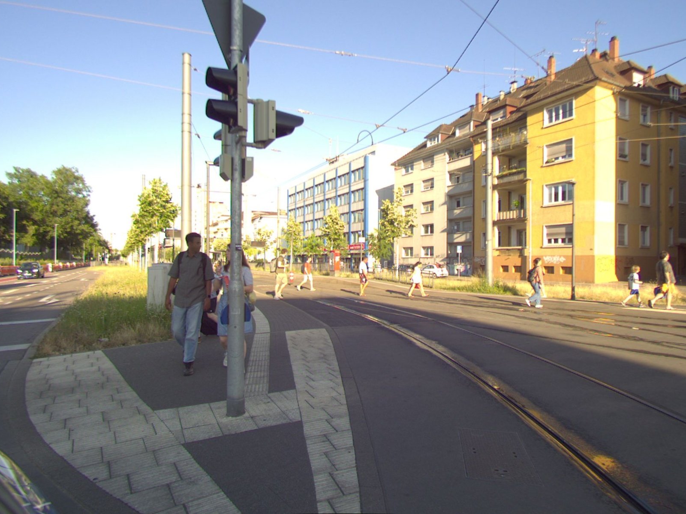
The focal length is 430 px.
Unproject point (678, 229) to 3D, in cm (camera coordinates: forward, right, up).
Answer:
(3667, 2893, 230)

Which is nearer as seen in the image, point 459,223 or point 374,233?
point 459,223

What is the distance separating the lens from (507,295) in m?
18.3

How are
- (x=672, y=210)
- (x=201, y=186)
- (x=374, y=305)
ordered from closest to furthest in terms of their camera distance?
(x=374, y=305)
(x=201, y=186)
(x=672, y=210)

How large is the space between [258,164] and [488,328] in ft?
22.3

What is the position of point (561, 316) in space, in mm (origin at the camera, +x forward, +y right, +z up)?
(11093, 5685, -1517)

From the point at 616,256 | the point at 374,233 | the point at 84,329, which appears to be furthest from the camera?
the point at 374,233

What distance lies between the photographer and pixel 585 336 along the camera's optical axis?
822 cm

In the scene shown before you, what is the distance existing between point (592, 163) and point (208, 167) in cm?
2971

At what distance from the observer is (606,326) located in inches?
369

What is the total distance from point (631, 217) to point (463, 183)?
689 inches

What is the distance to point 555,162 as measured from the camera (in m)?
34.7

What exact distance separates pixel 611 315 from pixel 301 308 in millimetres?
8633

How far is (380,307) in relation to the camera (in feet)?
43.9

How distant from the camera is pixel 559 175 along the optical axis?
113 ft

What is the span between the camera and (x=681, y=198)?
37380 mm

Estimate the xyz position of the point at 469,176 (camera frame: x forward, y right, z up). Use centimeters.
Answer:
(4879, 1446, 900)

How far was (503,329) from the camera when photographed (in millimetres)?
9016

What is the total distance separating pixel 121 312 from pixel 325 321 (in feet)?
14.0

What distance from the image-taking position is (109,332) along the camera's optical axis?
8.17 metres

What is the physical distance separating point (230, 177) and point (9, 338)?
7206mm

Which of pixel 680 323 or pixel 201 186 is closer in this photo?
pixel 680 323

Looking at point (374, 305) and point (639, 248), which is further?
point (639, 248)
